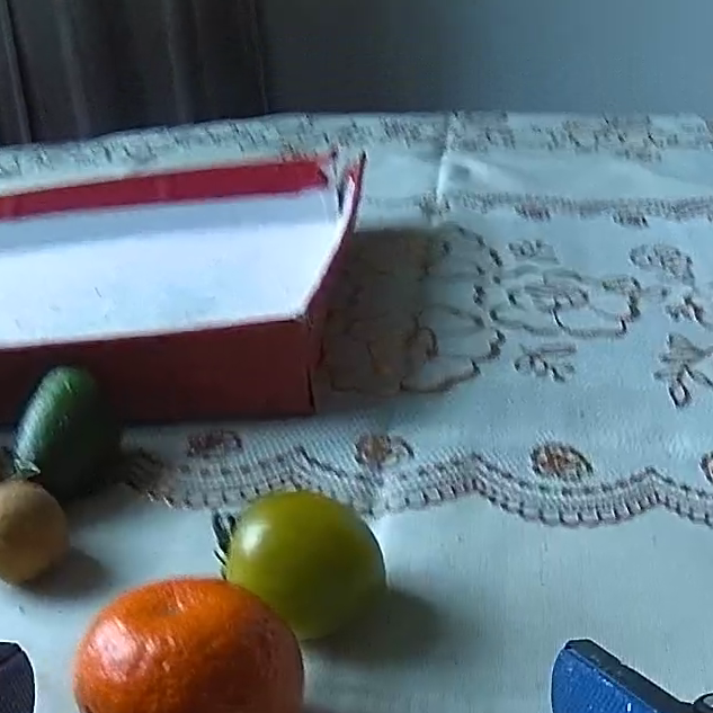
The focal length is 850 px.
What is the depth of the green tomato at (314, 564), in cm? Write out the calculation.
Real size ≈ 3.6 cm
Edges: (243, 507), (367, 607)
Size in the image = √((367 - 243)² + (607 - 507)²) = 159 px
Distance = focal length × real size / size in the image = 850 × 3.6 / 159 = 19.2 cm
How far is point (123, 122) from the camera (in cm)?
119.5
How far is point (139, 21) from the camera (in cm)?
119.1
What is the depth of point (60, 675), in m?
0.19
